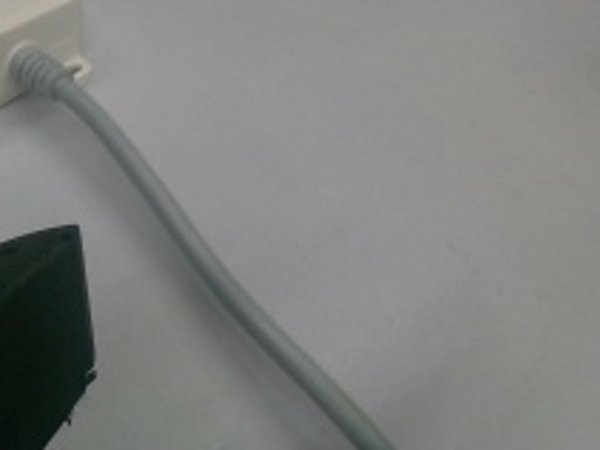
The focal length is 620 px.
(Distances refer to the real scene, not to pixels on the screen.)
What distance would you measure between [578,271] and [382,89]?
110 millimetres

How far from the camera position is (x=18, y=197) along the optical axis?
186mm

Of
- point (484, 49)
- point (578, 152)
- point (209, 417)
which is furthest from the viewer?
point (484, 49)

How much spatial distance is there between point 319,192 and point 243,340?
6.7 cm

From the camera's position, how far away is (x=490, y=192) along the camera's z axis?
0.240 metres

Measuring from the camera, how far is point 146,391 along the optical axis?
15.7 cm

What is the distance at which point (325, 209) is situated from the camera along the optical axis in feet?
0.699

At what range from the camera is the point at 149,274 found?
18.0 cm

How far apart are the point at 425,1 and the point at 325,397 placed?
246 mm

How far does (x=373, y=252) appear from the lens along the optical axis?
0.674 feet

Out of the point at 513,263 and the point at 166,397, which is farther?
the point at 513,263

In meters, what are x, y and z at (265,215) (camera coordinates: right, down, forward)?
(-0.011, -0.003, 0.205)

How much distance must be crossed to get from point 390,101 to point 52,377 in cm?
21.0

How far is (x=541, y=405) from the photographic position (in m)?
0.182

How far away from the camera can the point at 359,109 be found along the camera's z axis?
254mm

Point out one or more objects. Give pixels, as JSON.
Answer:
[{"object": "grey cord", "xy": [228, 297]}]

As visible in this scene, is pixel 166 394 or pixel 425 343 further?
pixel 425 343

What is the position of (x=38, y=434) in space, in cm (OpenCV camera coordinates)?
(-3.1, 2.5, 7.6)
